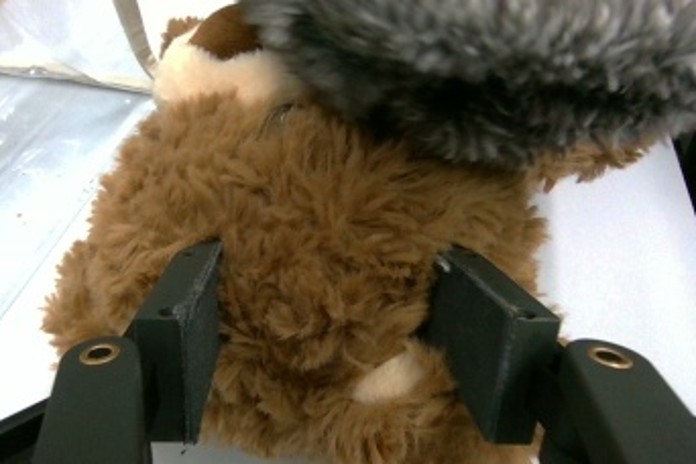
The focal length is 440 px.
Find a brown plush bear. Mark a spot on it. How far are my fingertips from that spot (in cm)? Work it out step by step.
Where the fingertips would meet: pixel (322, 273), depth ≈ 11.4 cm
Brown plush bear: pixel (334, 212), depth ≈ 9.3 cm
Forward = object depth − fingertip depth = 9.3 − 11.4 = -2.1 cm
Right of the fingertips ≈ 0.1 cm
Down from the fingertips ≈ -1.4 cm
Straight-line distance = √(forward² + right² + down²) = √((-2.1)² + 0.1² + (-1.4)²) = 2.5 cm
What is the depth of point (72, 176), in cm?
24.9
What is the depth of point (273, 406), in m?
0.094
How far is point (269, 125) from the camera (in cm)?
9.9
